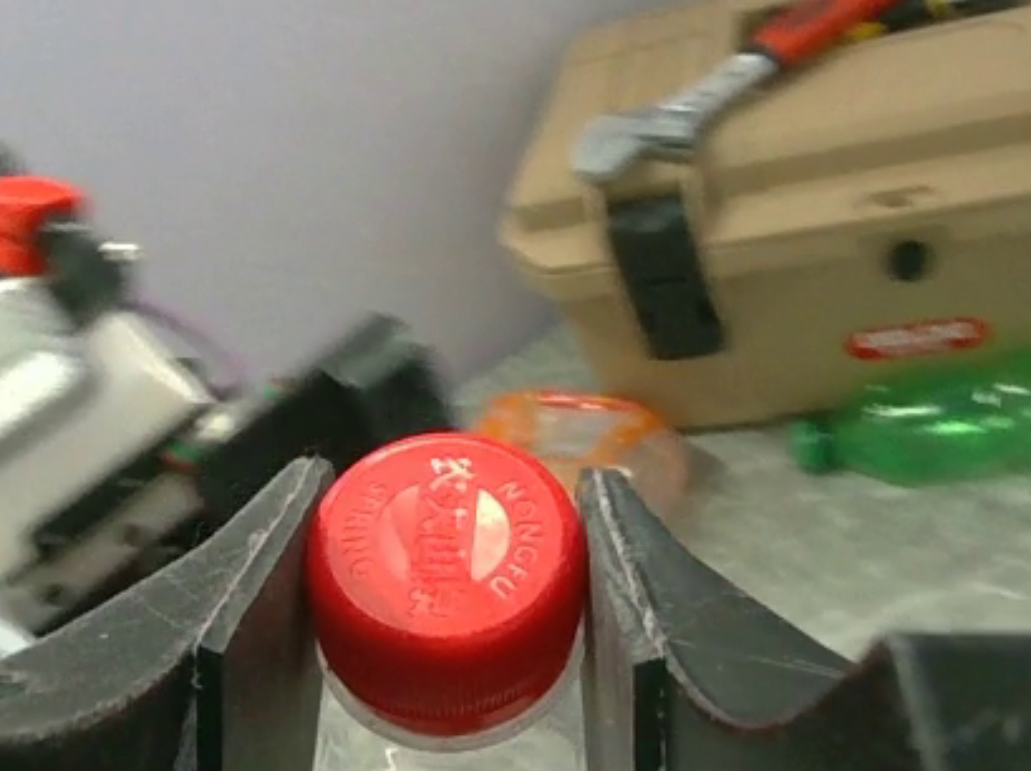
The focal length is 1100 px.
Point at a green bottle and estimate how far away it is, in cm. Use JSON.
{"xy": [956, 422], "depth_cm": 61.7}
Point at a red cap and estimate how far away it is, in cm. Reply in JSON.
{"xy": [444, 545], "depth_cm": 11.8}
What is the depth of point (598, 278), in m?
0.624
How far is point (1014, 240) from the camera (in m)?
0.571
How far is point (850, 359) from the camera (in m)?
0.660
